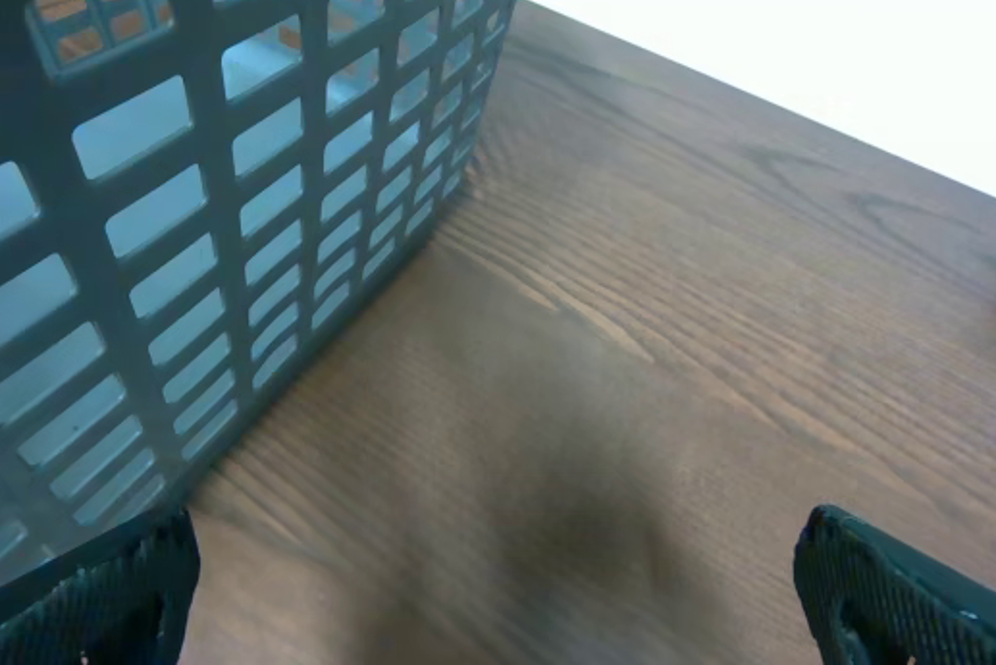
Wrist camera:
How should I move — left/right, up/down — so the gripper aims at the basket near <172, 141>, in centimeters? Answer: 6.7 left, then 4.8 up
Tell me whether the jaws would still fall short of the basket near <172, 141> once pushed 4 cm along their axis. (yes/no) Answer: yes
